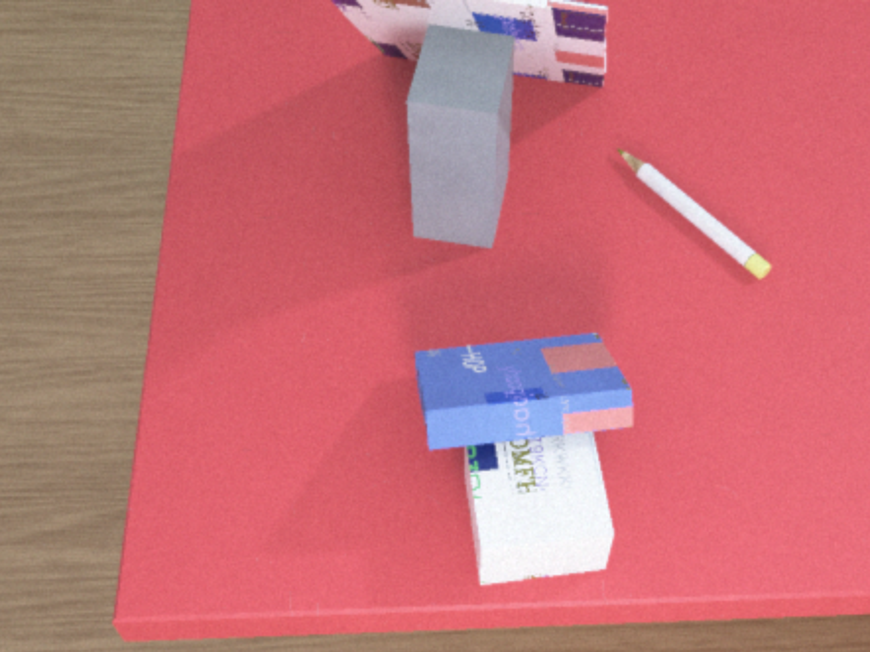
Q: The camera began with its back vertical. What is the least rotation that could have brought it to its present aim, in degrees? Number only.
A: 56
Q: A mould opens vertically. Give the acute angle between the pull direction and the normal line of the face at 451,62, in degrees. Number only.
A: 0
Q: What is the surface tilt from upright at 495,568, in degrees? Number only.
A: 0
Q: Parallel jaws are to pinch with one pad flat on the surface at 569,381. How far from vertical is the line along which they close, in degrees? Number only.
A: 37
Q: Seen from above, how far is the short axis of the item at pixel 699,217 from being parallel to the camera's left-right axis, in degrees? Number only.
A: 38
